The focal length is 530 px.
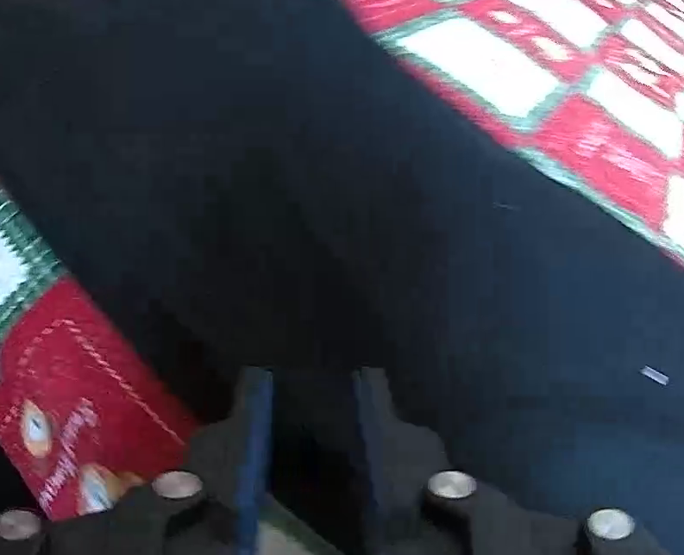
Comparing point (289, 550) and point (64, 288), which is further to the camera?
point (64, 288)

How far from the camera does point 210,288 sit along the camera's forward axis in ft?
0.53

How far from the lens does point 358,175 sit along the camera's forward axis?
0.18 m

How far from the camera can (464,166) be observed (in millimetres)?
191

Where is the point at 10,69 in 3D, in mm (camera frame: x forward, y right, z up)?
(191, -149, 93)

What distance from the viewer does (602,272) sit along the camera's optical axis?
177 mm

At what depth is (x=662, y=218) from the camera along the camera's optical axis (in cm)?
24.3

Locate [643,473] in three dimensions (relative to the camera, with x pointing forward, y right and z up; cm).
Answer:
(14.2, 9.7, -6.4)

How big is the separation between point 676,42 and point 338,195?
1.979ft

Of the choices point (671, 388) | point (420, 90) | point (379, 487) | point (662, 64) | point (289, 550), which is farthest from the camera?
point (662, 64)

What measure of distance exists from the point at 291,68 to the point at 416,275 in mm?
101

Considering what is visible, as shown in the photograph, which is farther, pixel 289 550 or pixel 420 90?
pixel 420 90

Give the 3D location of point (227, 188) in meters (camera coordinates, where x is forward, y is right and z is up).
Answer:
(0.176, -0.039, 0.030)

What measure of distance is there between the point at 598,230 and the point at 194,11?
19.9 centimetres

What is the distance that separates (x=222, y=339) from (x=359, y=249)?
52 mm

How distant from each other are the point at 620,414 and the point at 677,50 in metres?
0.56

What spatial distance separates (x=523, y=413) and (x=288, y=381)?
71mm

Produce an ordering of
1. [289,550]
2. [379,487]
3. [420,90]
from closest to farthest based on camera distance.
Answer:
[379,487] → [289,550] → [420,90]

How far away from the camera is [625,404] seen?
0.504 ft

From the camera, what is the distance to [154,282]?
16.1 cm

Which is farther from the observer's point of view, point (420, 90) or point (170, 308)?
point (420, 90)

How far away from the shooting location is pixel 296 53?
8.17 inches

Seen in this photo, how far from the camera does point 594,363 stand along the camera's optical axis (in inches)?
6.30
